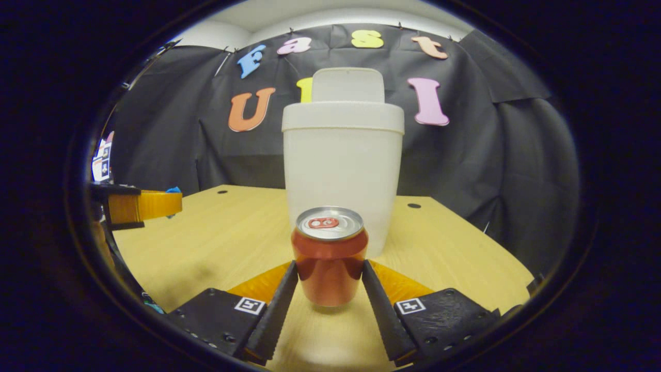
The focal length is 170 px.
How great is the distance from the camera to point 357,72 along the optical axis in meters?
0.332

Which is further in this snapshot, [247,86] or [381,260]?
[247,86]

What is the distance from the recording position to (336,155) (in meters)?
0.241

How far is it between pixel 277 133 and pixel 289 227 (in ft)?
1.881

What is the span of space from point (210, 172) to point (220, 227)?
0.728 meters

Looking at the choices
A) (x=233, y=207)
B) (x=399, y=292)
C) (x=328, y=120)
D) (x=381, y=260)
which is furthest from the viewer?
(x=233, y=207)

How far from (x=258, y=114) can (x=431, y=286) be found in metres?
1.016

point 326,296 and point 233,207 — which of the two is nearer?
point 326,296

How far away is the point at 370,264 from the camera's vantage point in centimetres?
13.0

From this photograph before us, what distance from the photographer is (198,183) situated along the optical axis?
2.742ft

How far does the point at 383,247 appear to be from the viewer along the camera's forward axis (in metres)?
0.304

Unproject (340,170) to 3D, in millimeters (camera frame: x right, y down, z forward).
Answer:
(12, -36, 248)

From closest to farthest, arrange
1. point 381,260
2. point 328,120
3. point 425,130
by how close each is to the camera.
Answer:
point 328,120 → point 381,260 → point 425,130

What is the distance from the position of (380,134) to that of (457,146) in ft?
2.131

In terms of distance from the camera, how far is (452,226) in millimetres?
397

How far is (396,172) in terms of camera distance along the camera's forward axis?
0.250 m

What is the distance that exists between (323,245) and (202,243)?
1.192 ft

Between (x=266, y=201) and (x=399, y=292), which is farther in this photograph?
(x=266, y=201)

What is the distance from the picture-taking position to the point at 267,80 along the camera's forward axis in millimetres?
695

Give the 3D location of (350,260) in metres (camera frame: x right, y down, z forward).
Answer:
(0.013, 0.057, 0.109)

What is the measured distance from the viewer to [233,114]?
2.466 feet

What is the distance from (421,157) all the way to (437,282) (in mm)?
605

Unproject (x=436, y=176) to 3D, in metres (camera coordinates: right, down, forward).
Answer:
(0.479, -0.075, 0.655)
